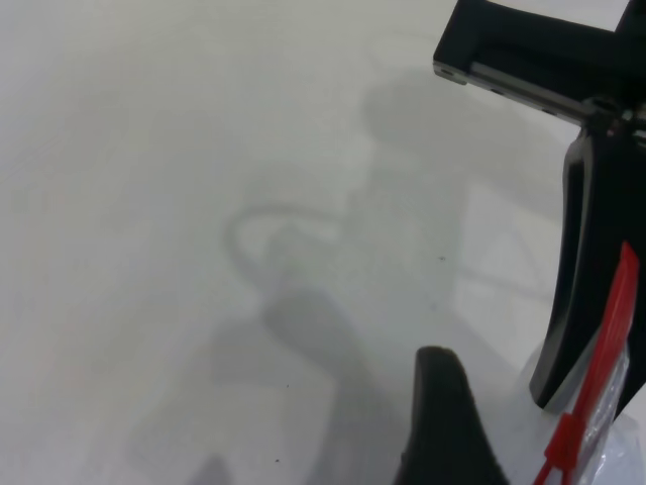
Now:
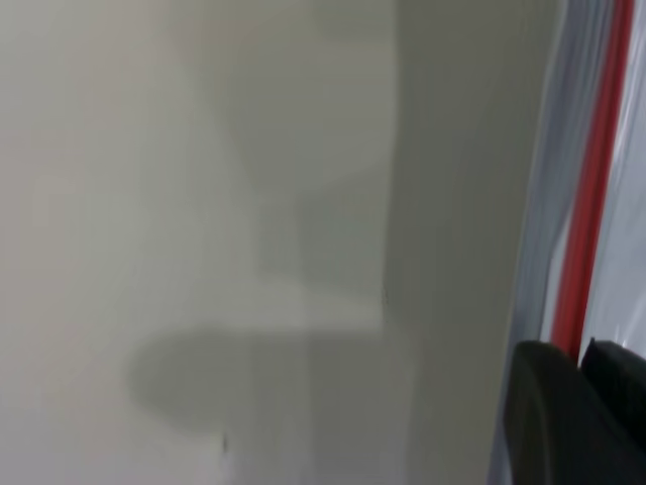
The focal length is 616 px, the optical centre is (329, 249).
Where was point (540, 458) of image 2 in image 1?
on the gripper
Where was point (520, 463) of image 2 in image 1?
on the gripper
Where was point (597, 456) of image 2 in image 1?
on the gripper
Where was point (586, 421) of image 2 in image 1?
on the gripper
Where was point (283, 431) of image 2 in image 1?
out of view
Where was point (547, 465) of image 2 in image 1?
on the gripper
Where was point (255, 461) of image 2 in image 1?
out of view
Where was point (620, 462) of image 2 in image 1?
on the gripper
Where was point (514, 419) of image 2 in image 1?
on the gripper
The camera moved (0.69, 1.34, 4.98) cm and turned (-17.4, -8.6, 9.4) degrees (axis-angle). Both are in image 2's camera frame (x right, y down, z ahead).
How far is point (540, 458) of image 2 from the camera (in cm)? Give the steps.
Match in image 1: it moves with the camera, so can't triangulate
Depth by eye: about 9.3 cm
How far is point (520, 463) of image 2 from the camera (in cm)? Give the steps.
Match in image 1: it moves with the camera, so can't triangulate
Depth by eye: about 11.7 cm
